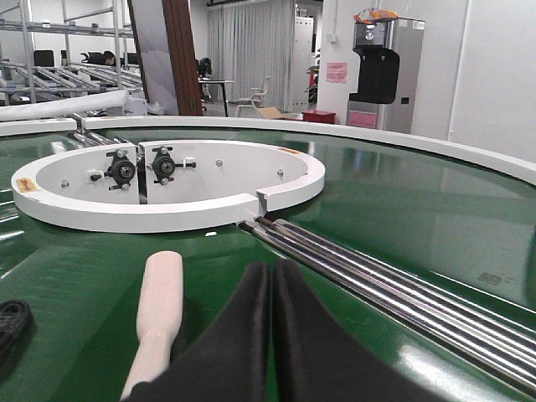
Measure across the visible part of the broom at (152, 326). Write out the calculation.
Actual size ≈ 3.6 cm
Opposite edges: (136, 323), (178, 331)
Size in pixels = sqrt((178 - 136)^2 + (331 - 323)^2) = 43 px
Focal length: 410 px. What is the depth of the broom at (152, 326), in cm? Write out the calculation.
Depth = focal length * actual size / size in pixels = 410 * 3.6 / 43 = 34.3 cm
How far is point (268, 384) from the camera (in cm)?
34.9
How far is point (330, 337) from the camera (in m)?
0.079
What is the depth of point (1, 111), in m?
1.825
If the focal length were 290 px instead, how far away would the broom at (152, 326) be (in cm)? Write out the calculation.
Depth = focal length * actual size / size in pixels = 290 * 3.6 / 43 = 24.3 cm
